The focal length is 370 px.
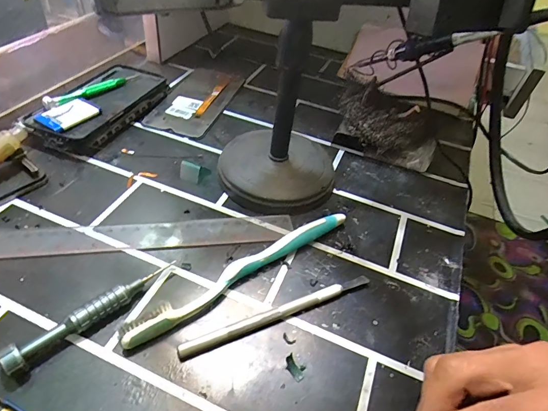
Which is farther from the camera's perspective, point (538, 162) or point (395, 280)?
point (538, 162)

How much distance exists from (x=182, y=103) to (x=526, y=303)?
131.8 centimetres

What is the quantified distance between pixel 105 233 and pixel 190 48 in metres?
0.295

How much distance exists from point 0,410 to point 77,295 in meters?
0.074

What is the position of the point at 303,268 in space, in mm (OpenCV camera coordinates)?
(22, 47, 280)

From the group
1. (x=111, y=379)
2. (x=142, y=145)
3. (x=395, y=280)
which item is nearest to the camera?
(x=111, y=379)

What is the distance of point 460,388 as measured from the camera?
182 millimetres

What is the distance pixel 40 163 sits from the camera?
33.4cm

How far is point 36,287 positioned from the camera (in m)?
0.245

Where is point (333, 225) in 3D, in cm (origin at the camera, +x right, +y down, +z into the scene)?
(4.8, 1.6, 30.2)

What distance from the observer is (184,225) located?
297 millimetres

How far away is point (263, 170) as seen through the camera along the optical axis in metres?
0.328

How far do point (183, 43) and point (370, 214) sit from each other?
0.324 m

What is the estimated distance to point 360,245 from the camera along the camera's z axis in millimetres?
302

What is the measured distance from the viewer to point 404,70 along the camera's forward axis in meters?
0.400

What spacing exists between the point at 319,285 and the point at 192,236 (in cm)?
10.4

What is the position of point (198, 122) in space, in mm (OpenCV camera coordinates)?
(-81, -89, 398)

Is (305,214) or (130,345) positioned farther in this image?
(305,214)

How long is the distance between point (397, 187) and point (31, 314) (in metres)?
0.313

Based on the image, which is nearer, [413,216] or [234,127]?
[413,216]

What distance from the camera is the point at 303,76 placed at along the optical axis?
501mm

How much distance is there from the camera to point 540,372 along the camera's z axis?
0.589 feet

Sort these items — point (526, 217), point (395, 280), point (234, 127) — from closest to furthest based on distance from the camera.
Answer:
point (395, 280) < point (234, 127) < point (526, 217)
